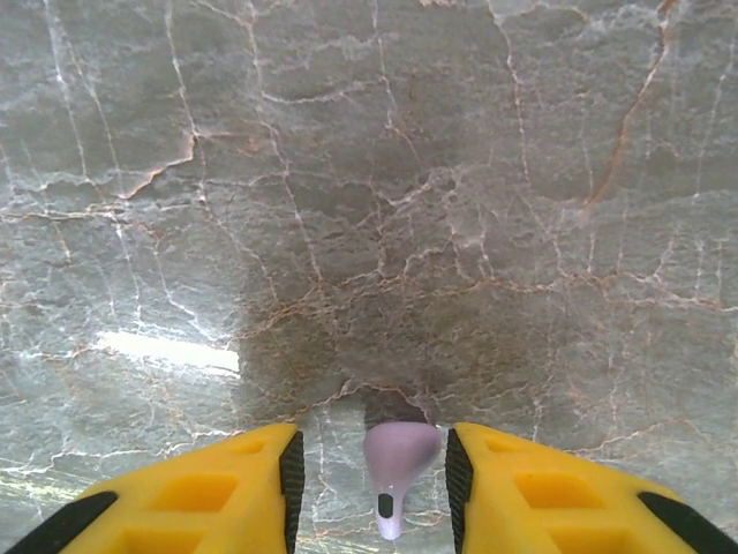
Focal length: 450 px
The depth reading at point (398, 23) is 7.8 cm.
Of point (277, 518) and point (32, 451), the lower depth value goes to point (277, 518).
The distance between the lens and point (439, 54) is 7.9 cm.
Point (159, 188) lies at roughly 8.7 cm from the camera.
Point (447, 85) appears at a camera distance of 8.1 cm.
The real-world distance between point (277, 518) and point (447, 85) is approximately 7.9 cm.
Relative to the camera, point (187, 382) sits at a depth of 9.9 cm.
